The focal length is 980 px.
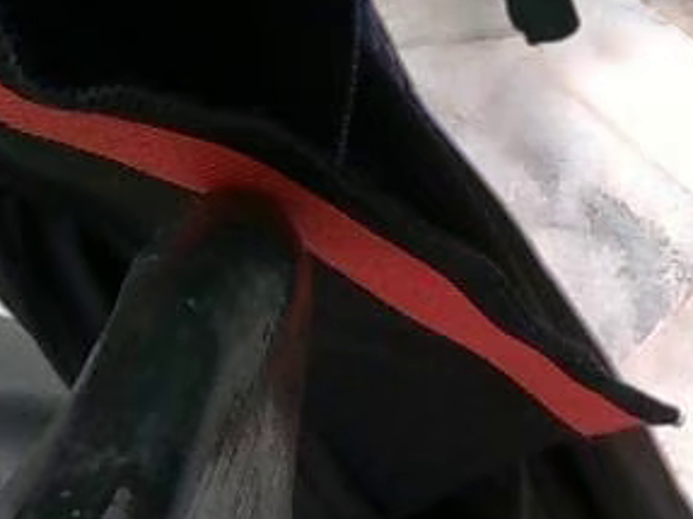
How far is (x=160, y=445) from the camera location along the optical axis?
0.215 feet

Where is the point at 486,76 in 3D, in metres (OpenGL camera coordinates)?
(0.136, 0.177, -0.926)

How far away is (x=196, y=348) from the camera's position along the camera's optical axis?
7.0 centimetres

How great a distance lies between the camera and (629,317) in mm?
760

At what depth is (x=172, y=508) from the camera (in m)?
0.066

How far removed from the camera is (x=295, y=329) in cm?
8.5

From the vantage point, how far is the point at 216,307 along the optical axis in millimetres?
74

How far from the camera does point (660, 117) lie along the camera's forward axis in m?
0.835

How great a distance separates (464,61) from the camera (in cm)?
94.4

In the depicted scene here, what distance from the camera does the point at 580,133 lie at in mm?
856
